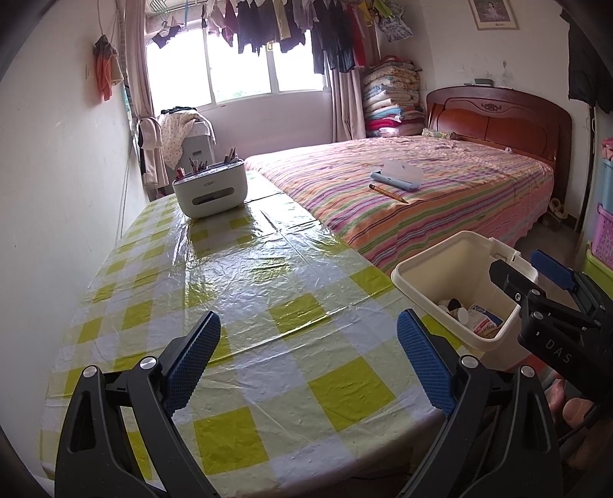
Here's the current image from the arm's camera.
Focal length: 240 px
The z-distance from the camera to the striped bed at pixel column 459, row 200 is 55cm.
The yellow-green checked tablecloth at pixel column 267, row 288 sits 31cm from the camera.
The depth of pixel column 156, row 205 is 86cm.
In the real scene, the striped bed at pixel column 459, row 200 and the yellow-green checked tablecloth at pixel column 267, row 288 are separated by 57cm, point to point.
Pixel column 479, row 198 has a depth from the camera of 59cm.
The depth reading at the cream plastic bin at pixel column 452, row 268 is 36cm.
